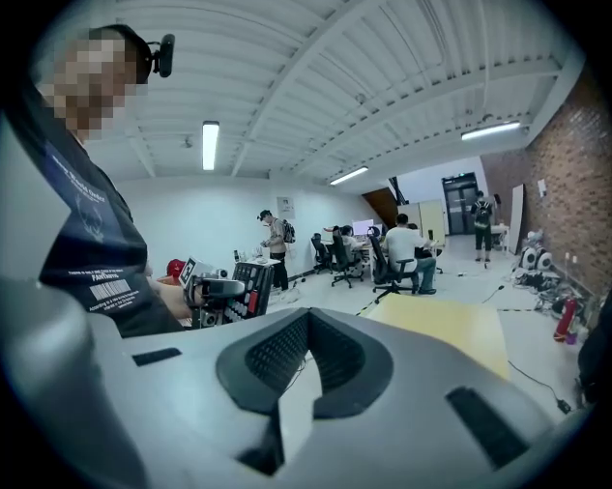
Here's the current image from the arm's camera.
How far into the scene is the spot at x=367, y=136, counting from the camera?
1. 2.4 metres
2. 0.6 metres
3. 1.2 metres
1
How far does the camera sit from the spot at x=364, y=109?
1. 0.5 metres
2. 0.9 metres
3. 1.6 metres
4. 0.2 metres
3
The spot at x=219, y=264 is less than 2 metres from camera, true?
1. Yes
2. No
2
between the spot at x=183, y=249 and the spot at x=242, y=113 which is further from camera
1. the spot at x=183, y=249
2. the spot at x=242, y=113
1
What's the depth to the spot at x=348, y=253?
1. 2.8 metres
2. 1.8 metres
1
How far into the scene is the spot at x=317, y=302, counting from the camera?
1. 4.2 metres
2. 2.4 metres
2
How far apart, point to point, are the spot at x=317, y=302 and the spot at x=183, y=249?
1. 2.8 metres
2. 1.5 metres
1
